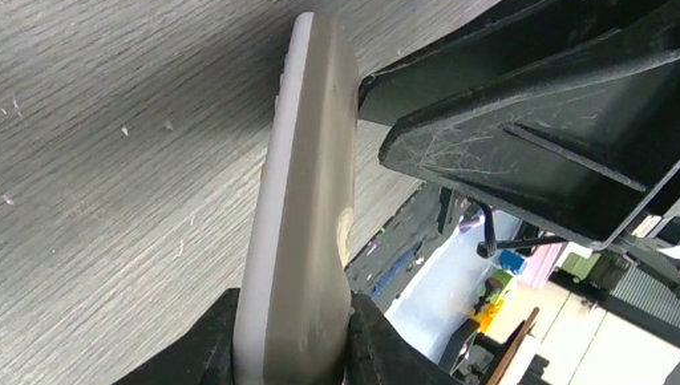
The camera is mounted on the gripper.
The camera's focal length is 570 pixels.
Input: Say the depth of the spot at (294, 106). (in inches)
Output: 5.8 in
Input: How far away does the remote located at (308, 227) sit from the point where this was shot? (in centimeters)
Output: 11.8 cm
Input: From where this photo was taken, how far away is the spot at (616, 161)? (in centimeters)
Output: 18.1 cm
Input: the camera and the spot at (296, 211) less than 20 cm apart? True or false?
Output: true
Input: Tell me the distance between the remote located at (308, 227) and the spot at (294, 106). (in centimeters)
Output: 4.1 cm
